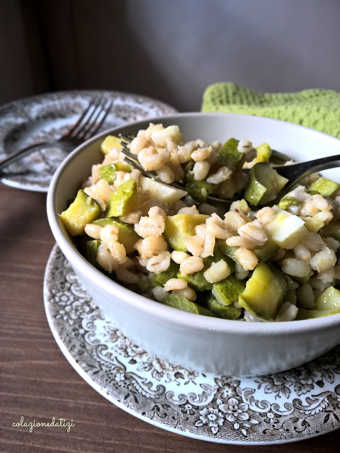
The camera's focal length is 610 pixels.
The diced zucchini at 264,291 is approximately 21 millimetres in width.
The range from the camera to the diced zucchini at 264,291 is 242 millimetres.
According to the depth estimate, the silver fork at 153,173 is 281 millimetres from the camera.
